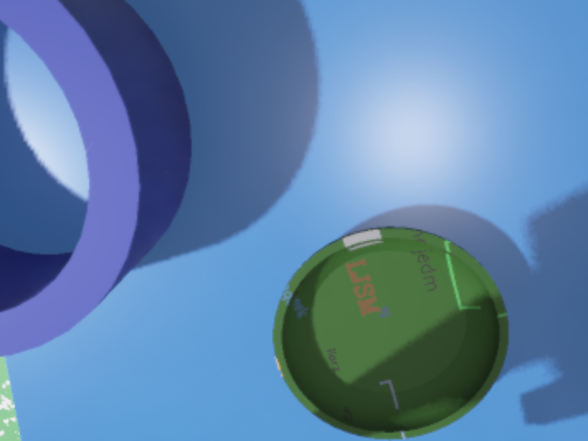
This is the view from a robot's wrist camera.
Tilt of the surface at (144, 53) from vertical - 0°
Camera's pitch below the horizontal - 73°
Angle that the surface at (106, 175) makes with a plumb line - 90°
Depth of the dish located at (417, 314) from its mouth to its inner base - 0.4 inches
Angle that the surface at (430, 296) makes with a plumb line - 90°
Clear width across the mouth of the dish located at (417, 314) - 2.5 inches
